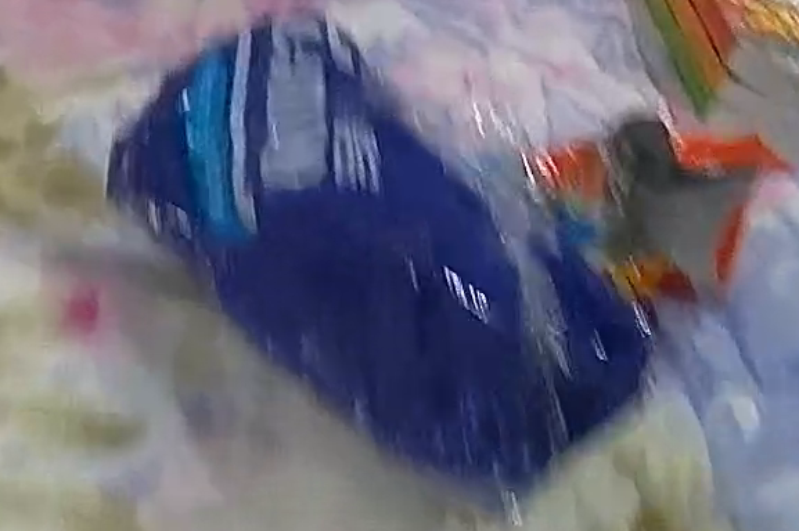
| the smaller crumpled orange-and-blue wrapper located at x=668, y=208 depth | 18.7 cm. |
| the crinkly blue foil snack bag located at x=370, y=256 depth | 12.7 cm. |
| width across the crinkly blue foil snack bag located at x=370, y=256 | 4.4 cm. |
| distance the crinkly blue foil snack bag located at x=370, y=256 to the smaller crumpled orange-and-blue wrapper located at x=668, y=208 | 8.7 cm. |
